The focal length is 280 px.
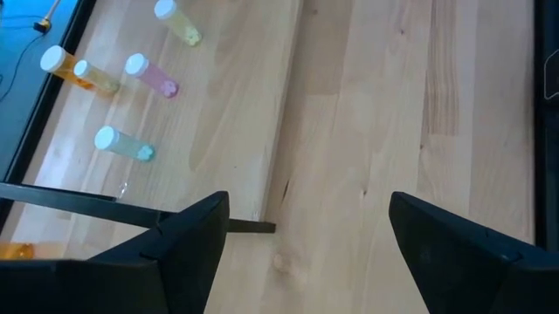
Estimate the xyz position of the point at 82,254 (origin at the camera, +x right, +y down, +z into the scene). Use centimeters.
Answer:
(-28.4, 13.5, 39.8)

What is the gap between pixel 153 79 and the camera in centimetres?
33.3

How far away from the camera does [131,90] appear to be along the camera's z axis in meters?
0.462

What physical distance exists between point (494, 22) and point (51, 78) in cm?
69.1

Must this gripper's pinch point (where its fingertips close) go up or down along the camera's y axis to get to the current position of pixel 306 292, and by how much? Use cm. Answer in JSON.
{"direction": "down", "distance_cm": 11.8}

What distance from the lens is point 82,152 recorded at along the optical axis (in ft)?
1.502

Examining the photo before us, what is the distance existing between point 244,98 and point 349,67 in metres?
0.134

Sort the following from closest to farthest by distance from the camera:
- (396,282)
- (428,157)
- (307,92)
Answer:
(396,282) → (428,157) → (307,92)

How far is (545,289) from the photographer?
5.0 centimetres

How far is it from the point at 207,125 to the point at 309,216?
159 millimetres

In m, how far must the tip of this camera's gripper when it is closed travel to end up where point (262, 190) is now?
0.181

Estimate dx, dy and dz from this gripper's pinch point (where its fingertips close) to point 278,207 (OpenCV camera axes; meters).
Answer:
(-0.014, 0.036, 0.215)

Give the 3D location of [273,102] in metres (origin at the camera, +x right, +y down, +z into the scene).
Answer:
(-0.009, -0.063, 0.314)

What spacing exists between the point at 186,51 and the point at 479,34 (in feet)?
1.165

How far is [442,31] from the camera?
0.322 m

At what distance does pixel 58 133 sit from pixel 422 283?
60.2cm

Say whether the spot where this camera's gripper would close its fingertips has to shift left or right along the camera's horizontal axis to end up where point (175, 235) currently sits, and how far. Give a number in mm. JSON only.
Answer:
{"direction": "left", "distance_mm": 37}

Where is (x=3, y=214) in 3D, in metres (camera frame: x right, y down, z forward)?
(-0.465, 0.091, 0.468)

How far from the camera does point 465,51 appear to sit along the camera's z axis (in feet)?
1.008

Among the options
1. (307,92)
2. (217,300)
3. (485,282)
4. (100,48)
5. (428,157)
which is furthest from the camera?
(100,48)

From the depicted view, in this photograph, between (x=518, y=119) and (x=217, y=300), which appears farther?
(x=217, y=300)

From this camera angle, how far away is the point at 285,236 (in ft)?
1.024

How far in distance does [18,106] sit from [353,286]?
657mm

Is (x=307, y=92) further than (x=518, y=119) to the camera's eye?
Yes

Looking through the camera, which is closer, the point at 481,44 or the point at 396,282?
the point at 396,282

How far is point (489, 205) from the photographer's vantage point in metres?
0.261

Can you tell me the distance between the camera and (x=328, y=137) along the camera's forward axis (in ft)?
1.078
